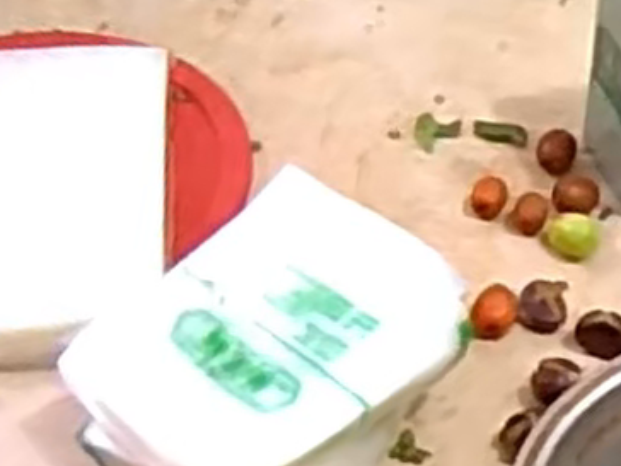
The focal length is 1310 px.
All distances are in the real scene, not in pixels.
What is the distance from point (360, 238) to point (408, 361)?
0.076 m

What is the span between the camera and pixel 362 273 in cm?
55.9

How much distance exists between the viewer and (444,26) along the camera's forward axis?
0.802 metres

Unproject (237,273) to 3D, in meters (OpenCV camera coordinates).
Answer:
(-0.031, 0.017, 0.557)

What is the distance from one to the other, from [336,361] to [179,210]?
158mm

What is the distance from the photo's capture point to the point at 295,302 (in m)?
0.545

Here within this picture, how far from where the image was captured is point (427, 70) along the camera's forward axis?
0.768m

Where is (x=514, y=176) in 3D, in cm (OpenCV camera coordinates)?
(10.7, -3.0, 68.3)

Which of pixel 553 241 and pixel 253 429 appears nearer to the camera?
pixel 253 429

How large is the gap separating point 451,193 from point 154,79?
0.563 feet

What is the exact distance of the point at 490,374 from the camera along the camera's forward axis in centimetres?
59.4

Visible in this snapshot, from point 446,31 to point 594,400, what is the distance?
395 mm

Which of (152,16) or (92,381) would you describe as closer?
(92,381)

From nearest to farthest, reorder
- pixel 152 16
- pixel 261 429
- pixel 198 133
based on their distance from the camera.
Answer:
pixel 261 429 < pixel 198 133 < pixel 152 16

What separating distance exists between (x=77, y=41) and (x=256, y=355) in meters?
0.285

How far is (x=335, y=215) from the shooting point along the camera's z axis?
595 millimetres

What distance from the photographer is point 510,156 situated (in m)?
0.704

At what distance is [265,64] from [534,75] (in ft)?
0.520

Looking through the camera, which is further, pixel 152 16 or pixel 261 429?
pixel 152 16

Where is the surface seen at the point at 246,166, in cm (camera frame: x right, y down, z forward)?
(-3.4, -3.5, 69.5)

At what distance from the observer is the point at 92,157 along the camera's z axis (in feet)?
2.166

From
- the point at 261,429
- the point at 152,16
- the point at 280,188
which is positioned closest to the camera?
the point at 261,429

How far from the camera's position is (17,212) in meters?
0.633
